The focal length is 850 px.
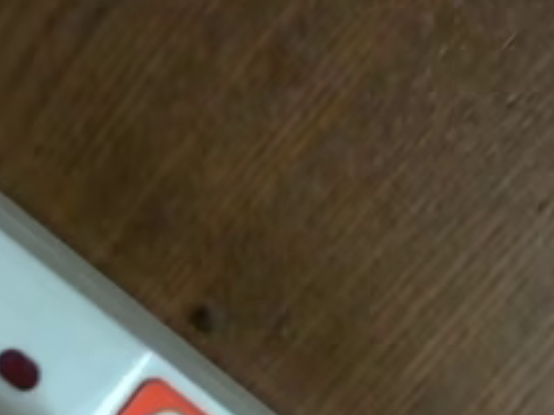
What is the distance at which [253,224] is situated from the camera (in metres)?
0.141

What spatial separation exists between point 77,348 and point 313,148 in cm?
5.0

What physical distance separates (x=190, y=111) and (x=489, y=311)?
2.32 inches

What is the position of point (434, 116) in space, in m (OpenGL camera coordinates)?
(0.025, 0.014, -0.141)

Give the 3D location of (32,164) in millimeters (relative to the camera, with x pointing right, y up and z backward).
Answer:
(-40, 7, -139)

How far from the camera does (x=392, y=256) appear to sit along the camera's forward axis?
14.2 cm

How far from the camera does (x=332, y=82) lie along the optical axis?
0.140 metres

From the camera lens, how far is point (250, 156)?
14.0 cm

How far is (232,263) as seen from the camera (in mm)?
141

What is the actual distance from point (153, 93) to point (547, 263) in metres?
0.070

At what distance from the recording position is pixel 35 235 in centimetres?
13.0

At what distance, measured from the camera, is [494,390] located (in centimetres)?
14.5

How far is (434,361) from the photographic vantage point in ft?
0.472

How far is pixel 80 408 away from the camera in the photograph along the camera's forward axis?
11.6cm

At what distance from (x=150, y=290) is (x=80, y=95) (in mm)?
34

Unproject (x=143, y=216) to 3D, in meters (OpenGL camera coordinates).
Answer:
(-0.022, -0.002, -0.140)

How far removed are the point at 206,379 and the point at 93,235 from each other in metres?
0.032

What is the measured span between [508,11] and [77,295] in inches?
3.11
